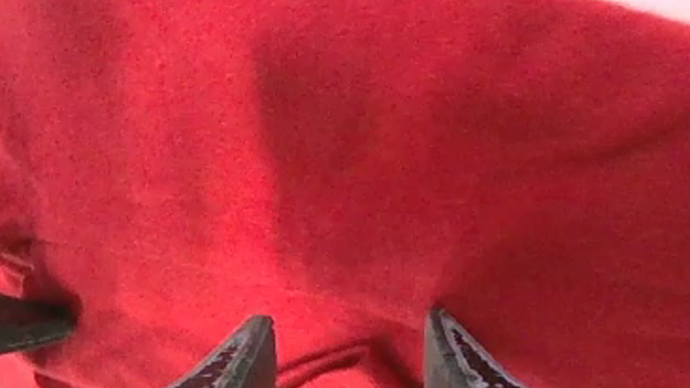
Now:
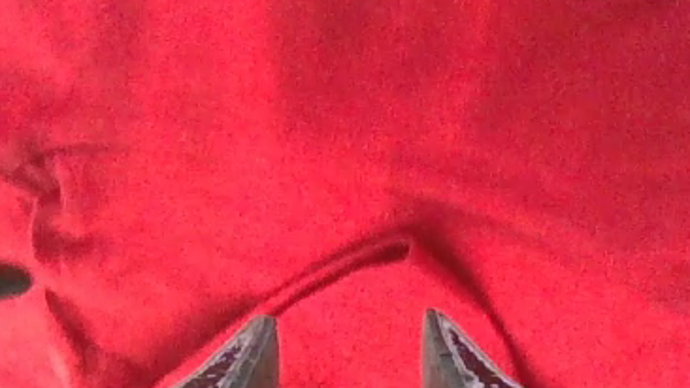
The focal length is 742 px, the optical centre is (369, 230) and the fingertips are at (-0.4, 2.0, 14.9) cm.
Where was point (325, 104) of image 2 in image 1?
[276, 219]
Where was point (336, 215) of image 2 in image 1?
[294, 325]
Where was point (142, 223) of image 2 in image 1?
[110, 315]
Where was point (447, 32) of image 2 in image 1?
[411, 157]
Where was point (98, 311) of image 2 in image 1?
out of view
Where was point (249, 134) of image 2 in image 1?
[206, 243]
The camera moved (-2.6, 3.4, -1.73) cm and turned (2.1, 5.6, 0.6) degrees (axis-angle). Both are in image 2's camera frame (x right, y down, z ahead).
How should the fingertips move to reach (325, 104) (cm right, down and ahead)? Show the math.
Match in image 1: (276, 219)
Lens distortion: small
Without the rotation = (276, 219) rotated by (-2.1, -5.6, -0.6) degrees = (201, 248)
Parallax in y = 248 - 104 = 144 px
Pixels from centre = 248 - 230 = 18 px
Depth = (focal length × move down - pixels from centre × move ahead) / parallax = (742 × 3.4 - 18 × (-1.73)) / 144 = (2522.8 - (-31.14)) / 144 = 2553.94 / 144 = 17.7 cm
Right of the camera = (x - centre x) × depth / focal length = (325 - 369) × 17.7 / 742 = -1.0 cm
Down from the camera = (y - centre y) × depth / focal length = (104 - 230) × 17.7 / 742 = -3.0 cm
Offset = (right, down, depth) - fingertips = (-1.0, -3.0, 17.7) - (-0.4, 2.0, 14.9) = (-0.6, -5.0, 2.8) cm
Would the fingertips close on that exact spot? no
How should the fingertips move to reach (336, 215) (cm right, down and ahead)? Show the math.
Match in image 1: (294, 325)
Lens distortion: small
Without the rotation = (294, 325) rotated by (-2.1, -5.6, -0.6) degrees = (220, 356)
Parallax in y = 356 - 215 = 141 px
Pixels from centre = 356 - 230 = 126 px
Depth = (focal length × move down - pixels from centre × move ahead) / parallax = (742 × 3.4 - 126 × (-1.73)) / 141 = (2522.8 - (-217.98)) / 141 = 2740.78 / 141 = 19.4 cm
Right of the camera = (x - centre x) × depth / focal length = (336 - 369) × 19.4 / 742 = -0.9 cm
Down from the camera = (y - centre y) × depth / focal length = (215 - 230) × 19.4 / 742 = -0.4 cm
Offset = (right, down, depth) - fingertips = (-0.9, -0.4, 19.4) - (-0.4, 2.0, 14.9) = (-0.5, -2.4, 4.5) cm
Would the fingertips close on that exact spot? no
